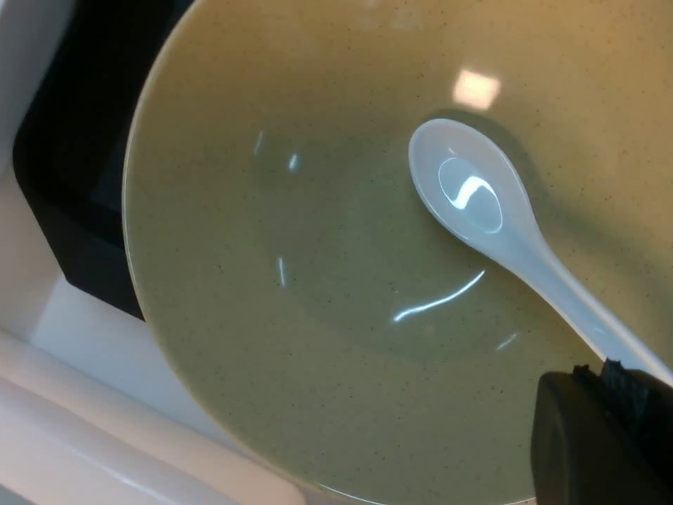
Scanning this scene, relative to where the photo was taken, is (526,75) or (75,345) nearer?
(526,75)

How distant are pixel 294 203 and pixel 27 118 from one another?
0.15 m

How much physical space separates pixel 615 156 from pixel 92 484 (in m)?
0.22

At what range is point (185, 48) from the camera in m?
0.24

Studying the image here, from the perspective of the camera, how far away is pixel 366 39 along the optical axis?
0.28 m

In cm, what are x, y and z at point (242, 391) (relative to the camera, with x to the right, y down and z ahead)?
(-3.5, 5.2, 24.0)

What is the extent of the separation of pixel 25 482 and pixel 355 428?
115mm

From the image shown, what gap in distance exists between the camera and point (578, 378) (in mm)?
110

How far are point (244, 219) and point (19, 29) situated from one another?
0.13m

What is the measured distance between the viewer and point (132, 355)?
12.77 inches

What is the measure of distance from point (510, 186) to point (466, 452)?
0.12m

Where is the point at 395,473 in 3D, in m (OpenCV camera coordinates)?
(0.021, 0.080, 0.228)

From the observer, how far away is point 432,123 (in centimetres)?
28.8

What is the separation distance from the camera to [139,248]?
0.24 meters

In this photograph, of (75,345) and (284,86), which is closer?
(284,86)

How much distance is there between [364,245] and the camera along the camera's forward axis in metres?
0.30

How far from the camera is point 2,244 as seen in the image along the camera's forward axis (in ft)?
1.11

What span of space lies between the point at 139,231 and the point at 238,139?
0.06 metres

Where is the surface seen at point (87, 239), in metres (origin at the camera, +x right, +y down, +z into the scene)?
(-0.118, -0.006, 0.305)

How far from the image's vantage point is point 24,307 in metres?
0.33

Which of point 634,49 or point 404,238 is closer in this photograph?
point 634,49
